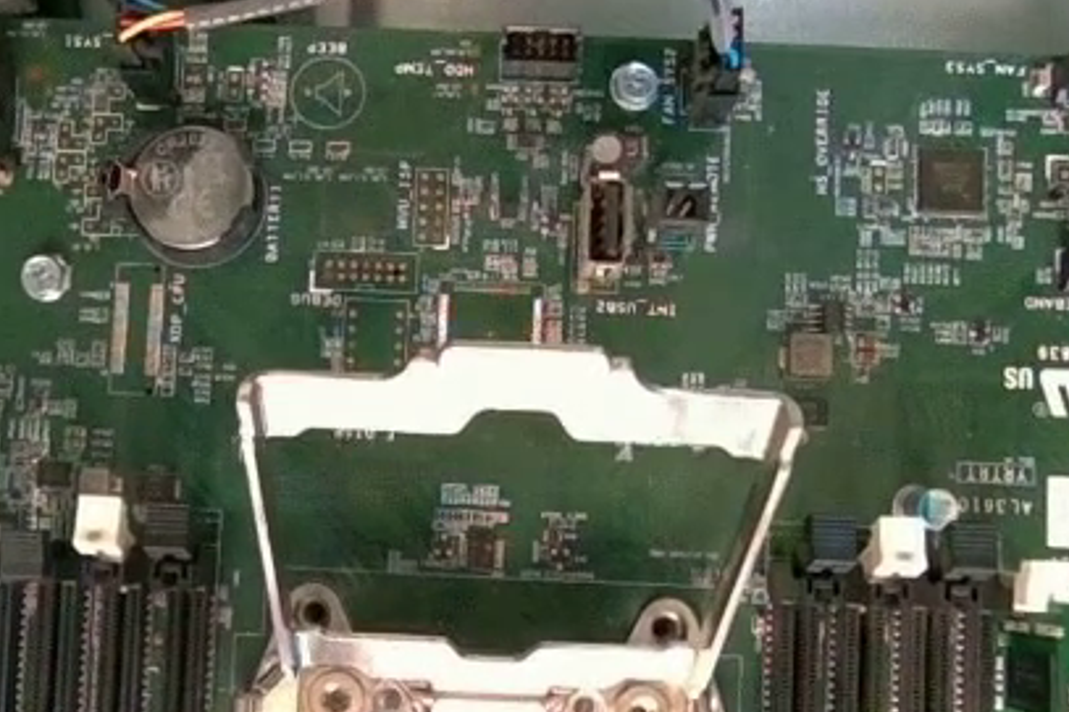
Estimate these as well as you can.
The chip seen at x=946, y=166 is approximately 1cm in width.
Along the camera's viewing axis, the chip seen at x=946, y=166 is 17cm out.
